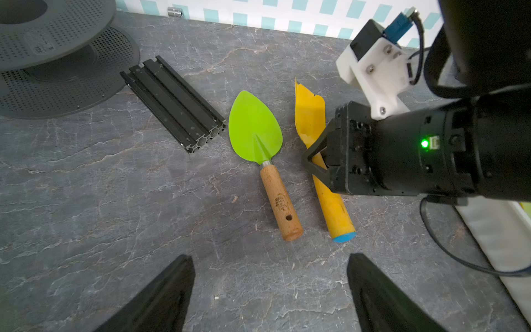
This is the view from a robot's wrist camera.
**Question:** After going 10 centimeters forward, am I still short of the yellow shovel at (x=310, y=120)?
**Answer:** Yes.

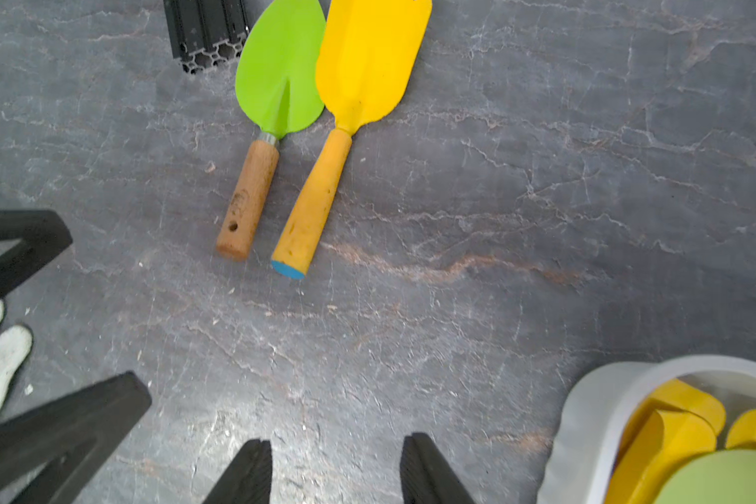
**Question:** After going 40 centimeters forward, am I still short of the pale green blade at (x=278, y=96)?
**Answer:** No.

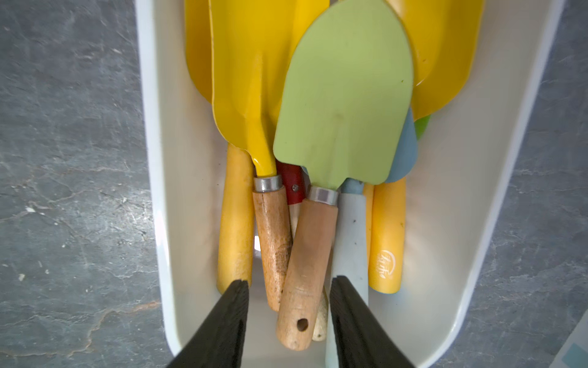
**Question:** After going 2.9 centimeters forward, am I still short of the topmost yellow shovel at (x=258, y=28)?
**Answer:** Yes.

